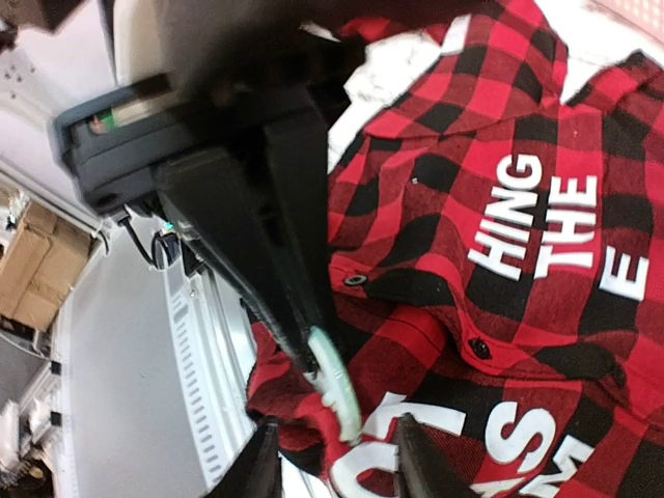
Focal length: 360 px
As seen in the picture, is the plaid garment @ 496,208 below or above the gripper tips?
above
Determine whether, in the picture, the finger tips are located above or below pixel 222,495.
above
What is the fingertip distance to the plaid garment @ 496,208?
about 19.9cm
